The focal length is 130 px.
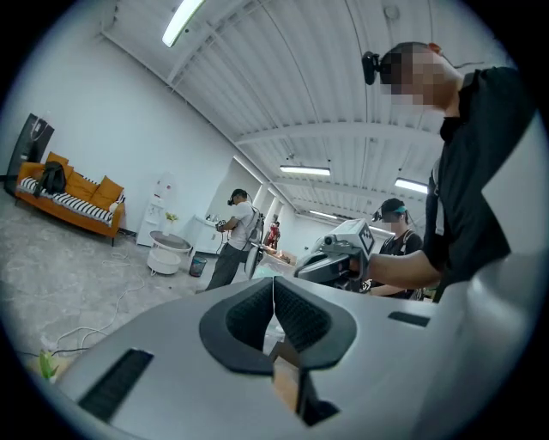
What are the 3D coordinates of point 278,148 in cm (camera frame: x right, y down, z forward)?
(9.8, -157.0, 276.2)

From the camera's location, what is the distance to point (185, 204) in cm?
238.5

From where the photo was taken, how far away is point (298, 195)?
5.134m

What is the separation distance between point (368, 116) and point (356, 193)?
209.3cm

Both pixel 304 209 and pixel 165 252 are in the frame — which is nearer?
pixel 165 252

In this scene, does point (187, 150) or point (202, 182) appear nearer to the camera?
point (187, 150)

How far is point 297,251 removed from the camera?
5008mm

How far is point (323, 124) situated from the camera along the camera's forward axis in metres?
1.669

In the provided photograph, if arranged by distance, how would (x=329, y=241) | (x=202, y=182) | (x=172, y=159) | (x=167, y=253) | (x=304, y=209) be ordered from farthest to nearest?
(x=304, y=209)
(x=202, y=182)
(x=172, y=159)
(x=167, y=253)
(x=329, y=241)

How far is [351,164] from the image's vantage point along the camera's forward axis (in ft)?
7.545

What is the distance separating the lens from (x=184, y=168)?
218.5cm

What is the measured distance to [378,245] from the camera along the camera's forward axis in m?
4.225

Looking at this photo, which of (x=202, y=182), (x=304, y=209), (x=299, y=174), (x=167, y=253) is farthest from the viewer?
(x=304, y=209)

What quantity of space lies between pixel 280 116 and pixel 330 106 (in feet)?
2.827

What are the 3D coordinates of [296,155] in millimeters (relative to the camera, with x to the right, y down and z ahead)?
(508, -1403, 2762)

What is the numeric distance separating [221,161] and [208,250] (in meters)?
2.072

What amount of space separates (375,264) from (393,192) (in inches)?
136.62

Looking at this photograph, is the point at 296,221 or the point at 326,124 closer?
the point at 326,124

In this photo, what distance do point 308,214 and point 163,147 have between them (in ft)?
16.402

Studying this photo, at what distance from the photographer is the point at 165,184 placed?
5.867 feet

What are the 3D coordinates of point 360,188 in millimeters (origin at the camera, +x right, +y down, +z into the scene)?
(2232, -723, 2933)

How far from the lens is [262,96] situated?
61.87 inches

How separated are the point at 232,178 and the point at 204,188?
32.61 inches
